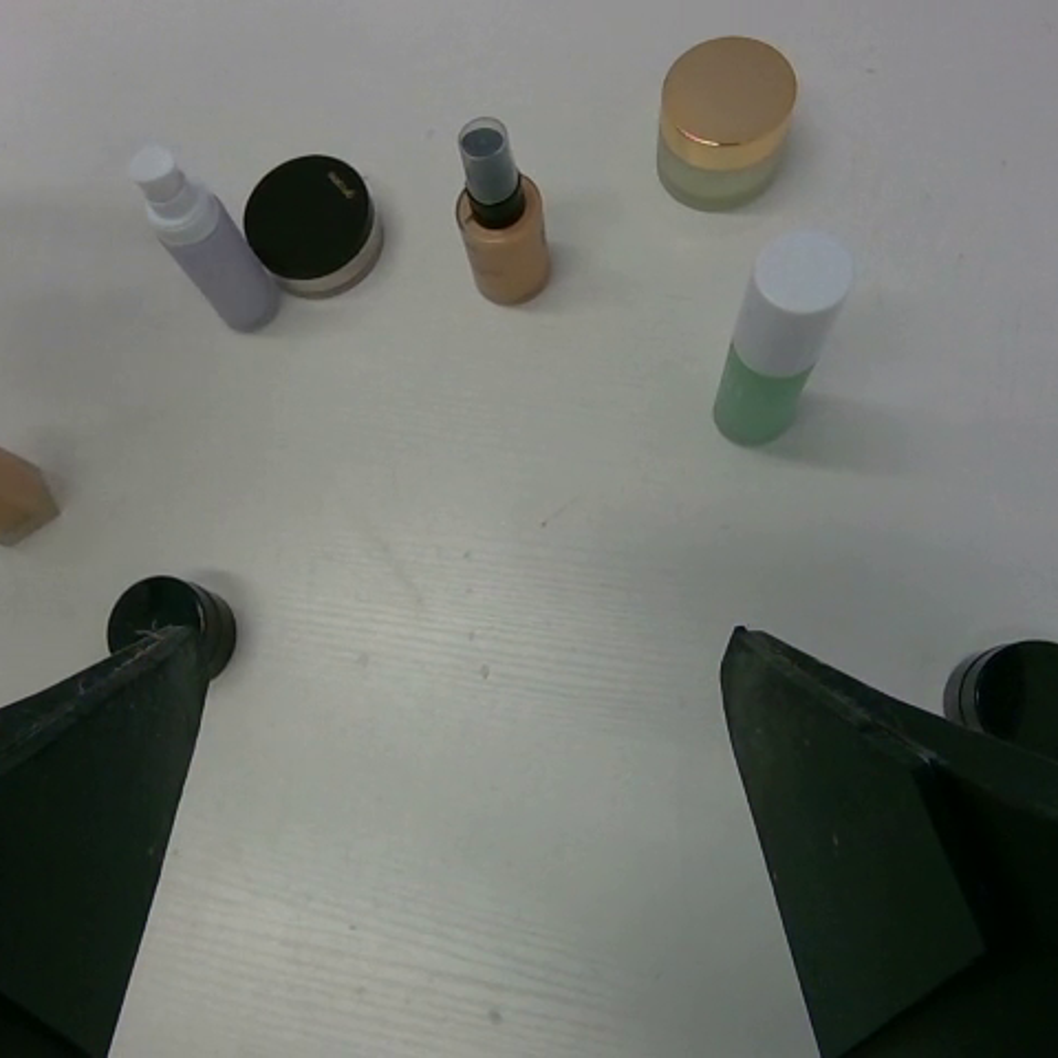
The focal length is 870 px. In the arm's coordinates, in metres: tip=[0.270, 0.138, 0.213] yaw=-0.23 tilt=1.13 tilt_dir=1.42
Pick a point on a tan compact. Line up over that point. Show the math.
Tan compact: at (732, 89)
Going straight down, the gripper lands at: (552, 712)
Error right in the picture ~ 0.085 m
Error up in the picture ~ 0.251 m
Picture right, in the arm's axes = (cos(yaw), sin(yaw)) = (cos(-0.23), sin(-0.23)) = (0.974, -0.228)
Picture up, in the arm's axes = (-sin(yaw), cos(yaw)) = (0.228, 0.974)
Move = error right * picture right + error up * picture up = 0.085 * (0.974, -0.228) + 0.251 * (0.228, 0.974) = (0.140, 0.225) m
Target = tip + move = (0.270, 0.138) + (0.140, 0.225) = (0.410, 0.363) m
Length of the move = sqrt(0.140**2 + 0.225**2) = 0.265 m
Lined up before moving (within 0.02 m)? 0.265 >= 0.02, so no
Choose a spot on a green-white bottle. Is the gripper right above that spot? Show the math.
Green-white bottle: at (801, 281)
Going straight down, the gripper lands at: (552, 712)
Error right in the picture ~ 0.087 m
Error up in the picture ~ 0.120 m
Picture right, in the arm's axes = (cos(yaw), sin(yaw)) = (cos(-0.23), sin(-0.23)) = (0.974, -0.228)
Picture up, in the arm's axes = (-sin(yaw), cos(yaw)) = (0.228, 0.974)
Move = error right * picture right + error up * picture up = 0.087 * (0.974, -0.228) + 0.120 * (0.228, 0.974) = (0.112, 0.097) m
Target = tip + move = (0.270, 0.138) + (0.112, 0.097) = (0.382, 0.235) m
Length of the move = sqrt(0.112**2 + 0.097**2) = 0.148 m
Lined up (within 0.02 m)? 0.148 >= 0.02, so no
